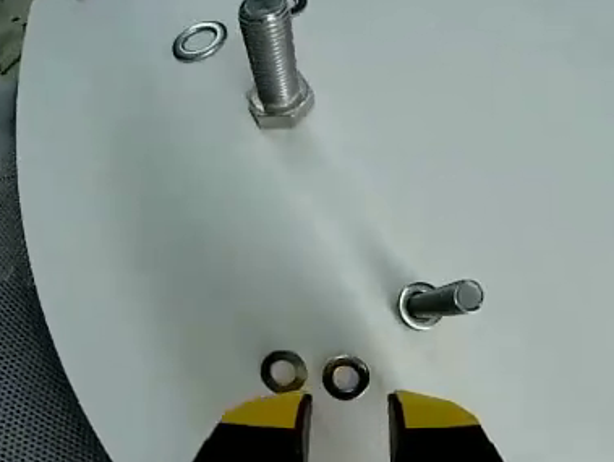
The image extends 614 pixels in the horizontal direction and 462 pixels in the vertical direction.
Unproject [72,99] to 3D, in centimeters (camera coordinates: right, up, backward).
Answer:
(-16.7, 9.3, -18.7)

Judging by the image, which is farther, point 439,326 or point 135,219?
point 135,219

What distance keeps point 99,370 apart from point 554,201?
25.2 centimetres

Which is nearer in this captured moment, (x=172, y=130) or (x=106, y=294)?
(x=106, y=294)

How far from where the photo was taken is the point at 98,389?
0.449 feet

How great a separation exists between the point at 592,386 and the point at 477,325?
0.09 meters

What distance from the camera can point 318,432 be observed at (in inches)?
5.02

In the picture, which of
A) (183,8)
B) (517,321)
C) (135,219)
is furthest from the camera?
(183,8)

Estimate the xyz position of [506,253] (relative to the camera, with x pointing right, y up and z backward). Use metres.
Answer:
(0.094, -0.010, -0.142)

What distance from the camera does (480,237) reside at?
145mm

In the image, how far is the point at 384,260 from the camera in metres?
0.14

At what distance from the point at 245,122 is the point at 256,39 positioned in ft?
0.19

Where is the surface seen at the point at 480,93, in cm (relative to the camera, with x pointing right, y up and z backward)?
(9.7, 8.0, -16.6)

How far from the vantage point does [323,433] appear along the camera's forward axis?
5.01 inches

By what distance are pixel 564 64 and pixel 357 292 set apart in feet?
0.73

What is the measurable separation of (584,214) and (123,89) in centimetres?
28.3

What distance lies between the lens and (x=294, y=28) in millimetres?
184

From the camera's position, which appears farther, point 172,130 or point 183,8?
point 183,8

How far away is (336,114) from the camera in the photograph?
16.5cm

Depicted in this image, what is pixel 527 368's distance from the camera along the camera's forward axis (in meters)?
0.13

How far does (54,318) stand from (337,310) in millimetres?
155

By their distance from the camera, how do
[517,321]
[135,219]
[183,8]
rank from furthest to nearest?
[183,8] > [135,219] > [517,321]

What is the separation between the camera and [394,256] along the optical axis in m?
0.14
